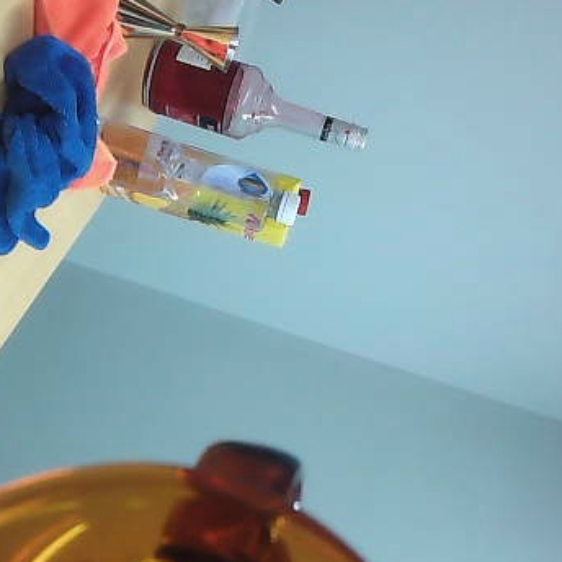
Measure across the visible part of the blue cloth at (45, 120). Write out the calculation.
Physical span ≈ 17.4 cm
Edges: (4, 254), (68, 46)
Span in the image = √((68 - 4)² + (254 - 46)²) = 218 px
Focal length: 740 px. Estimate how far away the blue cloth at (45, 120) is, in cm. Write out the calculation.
Depth = focal length · physical span / span in the image = 740 · 17.4 / 218 = 59.1 cm
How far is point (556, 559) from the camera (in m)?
2.11
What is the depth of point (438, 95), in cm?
178.8
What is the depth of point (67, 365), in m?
2.22
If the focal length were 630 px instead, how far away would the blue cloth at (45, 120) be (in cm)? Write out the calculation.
Depth = focal length · physical span / span in the image = 630 · 17.4 / 218 = 50.3 cm
